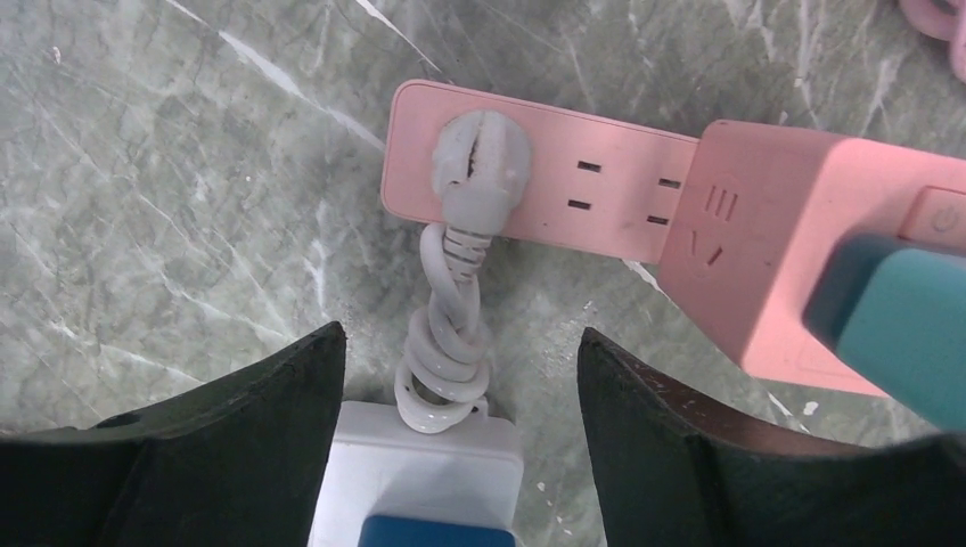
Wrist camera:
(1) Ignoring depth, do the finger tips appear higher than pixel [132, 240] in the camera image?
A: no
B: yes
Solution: A
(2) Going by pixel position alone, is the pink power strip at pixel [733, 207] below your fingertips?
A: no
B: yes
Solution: A
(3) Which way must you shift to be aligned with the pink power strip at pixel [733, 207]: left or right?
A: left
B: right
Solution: B
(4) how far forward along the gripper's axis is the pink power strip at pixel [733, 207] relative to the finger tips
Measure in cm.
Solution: 1.9 centimeters
